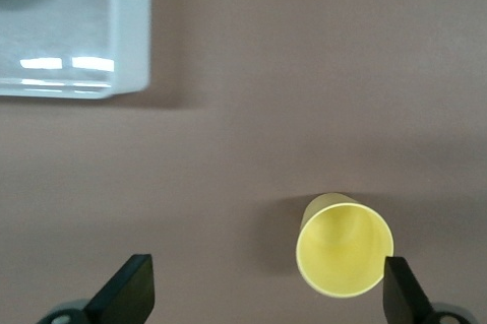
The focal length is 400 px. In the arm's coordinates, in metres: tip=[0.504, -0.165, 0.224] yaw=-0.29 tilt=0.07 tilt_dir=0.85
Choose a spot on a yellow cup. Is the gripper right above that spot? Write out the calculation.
Yellow cup: pixel (345, 243)
Where the gripper would land: (276, 188)
Gap right in the picture: about 0.065 m
Gap up in the picture: about -0.054 m
Picture right, in the arm's axes = (cos(yaw), sin(yaw)) = (cos(-0.29), sin(-0.29)) = (0.958, -0.286)
Picture up, in the arm's axes = (-sin(yaw), cos(yaw)) = (0.286, 0.958)
Move = gap right * picture right + gap up * picture up = 0.065 * (0.958, -0.286) + (-0.054) * (0.286, 0.958) = (0.047, -0.070) m
New position = tip + move = (0.504, -0.165) + (0.047, -0.070) = (0.551, -0.235) m
Length of the move = sqrt(0.047^2 + (-0.070)^2) = 0.084 m
Lined up (within 0.02 m)? 0.084 >= 0.02, so no
